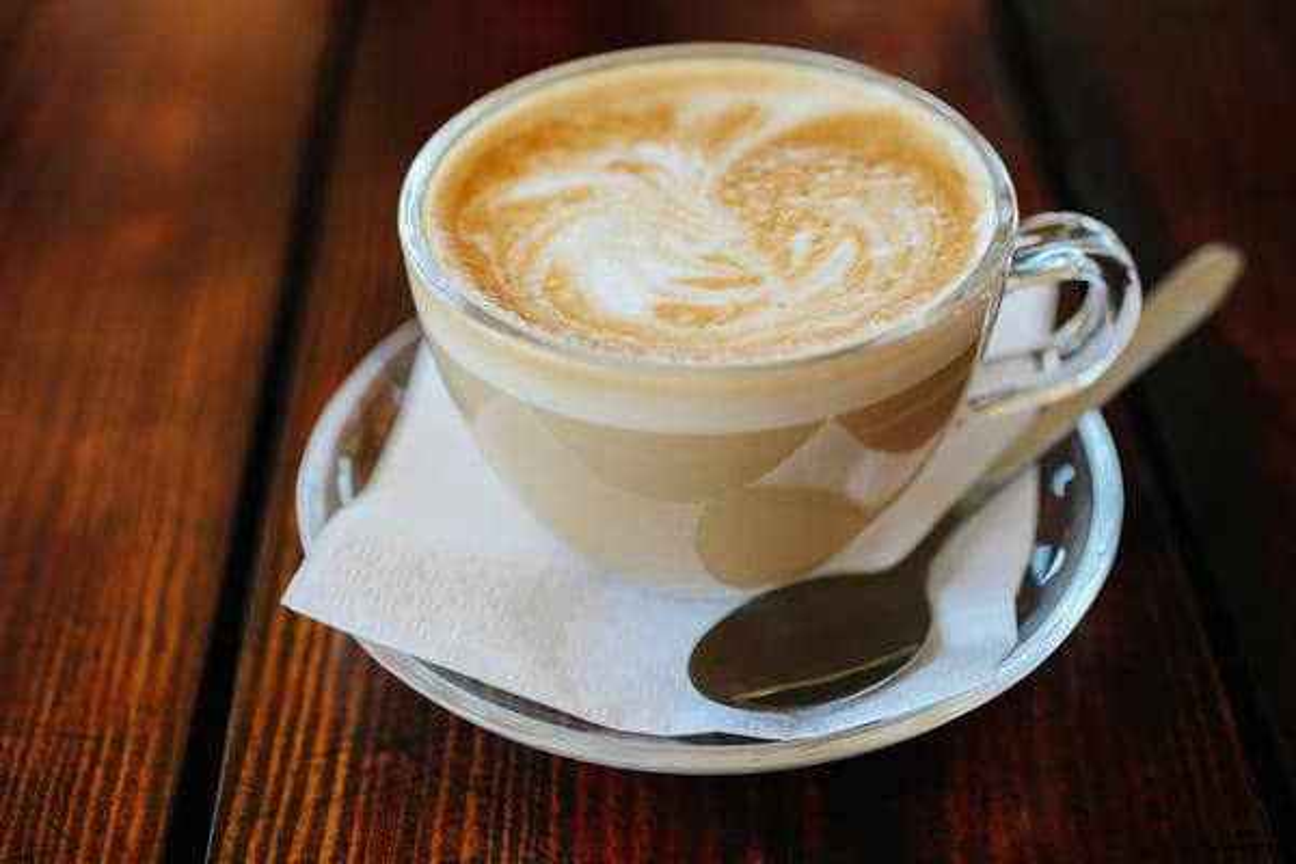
Input: Not the length, the width: how wide is the glass mug in mm?
Output: 89
Input: Quick check: the clear glass cup wider than 160 millimetres? (Y/N)
Output: N
Input: What's the depth of the white paper napkin in this frame in mm?
Output: 378
Input: Estimate the camera's range to the clear glass cup. Measure in mm.
Output: 347
